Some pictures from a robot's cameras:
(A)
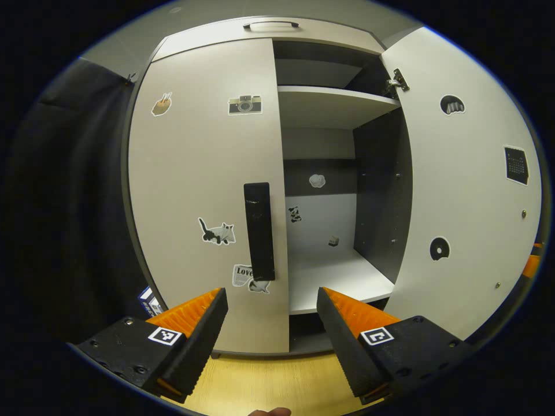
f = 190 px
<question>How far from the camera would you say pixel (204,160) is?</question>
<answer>231 mm.</answer>
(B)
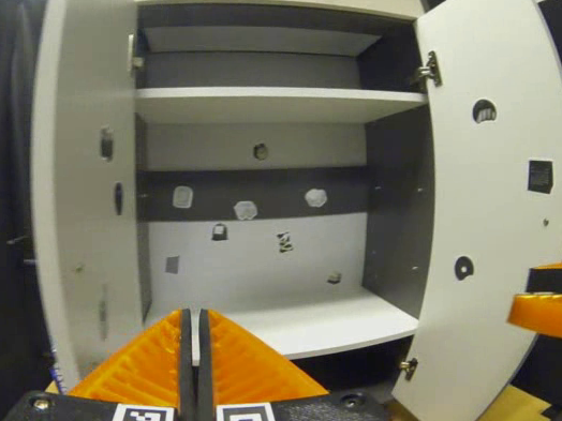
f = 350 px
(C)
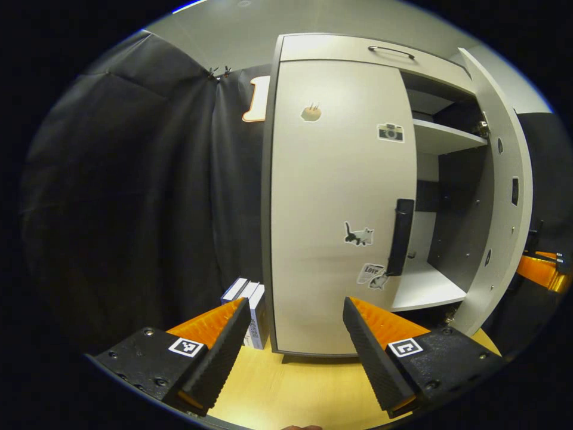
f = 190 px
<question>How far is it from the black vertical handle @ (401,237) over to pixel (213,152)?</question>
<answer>824 mm.</answer>
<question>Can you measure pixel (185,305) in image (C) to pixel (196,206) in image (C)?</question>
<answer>469 mm.</answer>
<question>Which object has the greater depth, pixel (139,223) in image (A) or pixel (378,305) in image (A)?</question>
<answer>Pixel (378,305) in image (A).</answer>
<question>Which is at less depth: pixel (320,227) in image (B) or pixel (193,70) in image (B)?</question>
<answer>Pixel (193,70) in image (B).</answer>
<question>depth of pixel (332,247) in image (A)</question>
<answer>589 mm.</answer>
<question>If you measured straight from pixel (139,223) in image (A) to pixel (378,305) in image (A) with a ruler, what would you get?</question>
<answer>562 mm.</answer>
